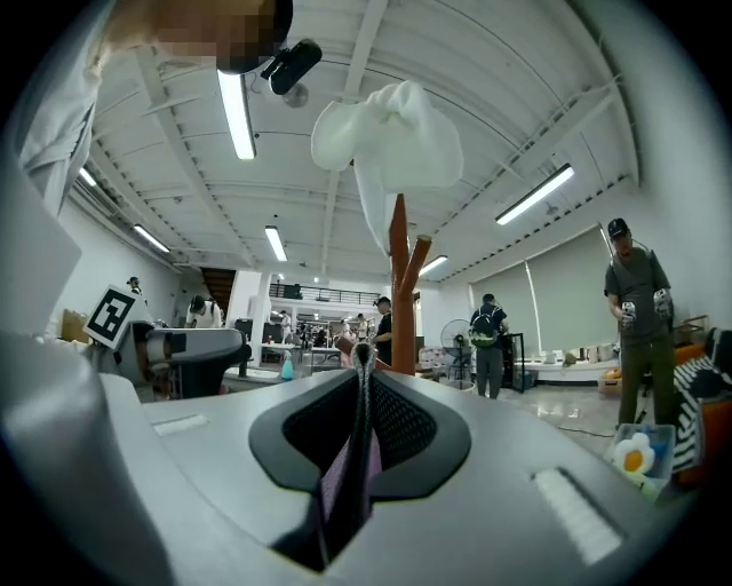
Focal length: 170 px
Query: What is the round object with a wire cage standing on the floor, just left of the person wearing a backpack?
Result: An electric fan
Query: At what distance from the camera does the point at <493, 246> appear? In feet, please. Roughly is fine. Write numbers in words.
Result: Ten feet
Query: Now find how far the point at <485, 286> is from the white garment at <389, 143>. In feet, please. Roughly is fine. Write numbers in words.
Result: Fifteen feet
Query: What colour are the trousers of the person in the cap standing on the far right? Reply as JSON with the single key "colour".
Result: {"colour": "olive green"}
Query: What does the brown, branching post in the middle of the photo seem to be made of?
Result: Wood
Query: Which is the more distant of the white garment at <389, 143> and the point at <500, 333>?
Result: The point at <500, 333>
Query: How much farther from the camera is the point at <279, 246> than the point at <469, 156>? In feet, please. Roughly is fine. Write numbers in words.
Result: Five feet
